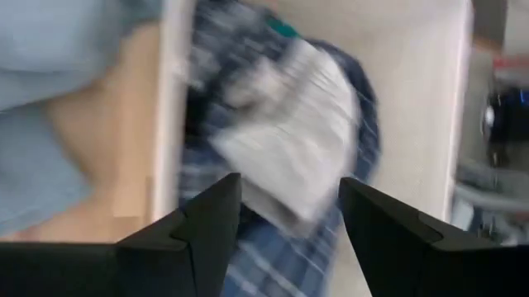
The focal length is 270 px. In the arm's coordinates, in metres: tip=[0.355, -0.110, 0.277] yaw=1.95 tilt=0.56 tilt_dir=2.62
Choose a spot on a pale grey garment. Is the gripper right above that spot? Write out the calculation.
Pale grey garment: at (43, 182)
Going straight down, the gripper lands at: (178, 157)
Error right in the image ≈ -0.146 m
Error up in the image ≈ -0.025 m
Image right, in the arm's axes = (cos(yaw), sin(yaw)) = (cos(1.95), sin(1.95)) = (-0.370, 0.929)
Image up, in the arm's axes = (-sin(yaw), cos(yaw)) = (-0.929, -0.370)
Move = error right · image right + error up · image up = -0.146 · (-0.370, 0.929) + (-0.025) · (-0.929, -0.370) = (0.077, -0.126) m
Target = tip + move = (0.355, -0.110) + (0.077, -0.126) = (0.432, -0.236) m
Length of the move = √(0.077² + (-0.126)²) = 0.148 m
Lined up (within 0.02 m)? 0.148 ≥ 0.02, so no
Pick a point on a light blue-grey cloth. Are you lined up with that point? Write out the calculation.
Light blue-grey cloth: at (61, 34)
Going straight down, the gripper lands at: (178, 157)
Error right in the image ≈ -0.106 m
Error up in the image ≈ 0.106 m
Image right, in the arm's axes = (cos(yaw), sin(yaw)) = (cos(1.95), sin(1.95)) = (-0.370, 0.929)
Image up, in the arm's axes = (-sin(yaw), cos(yaw)) = (-0.929, -0.370)
Move = error right · image right + error up · image up = -0.106 · (-0.370, 0.929) + 0.106 · (-0.929, -0.370) = (-0.059, -0.138) m
Target = tip + move = (0.355, -0.110) + (-0.059, -0.138) = (0.296, -0.248) m
Length of the move = √((-0.059)² + (-0.138)²) = 0.150 m
Lined up (within 0.02 m)? 0.150 ≥ 0.02, so no
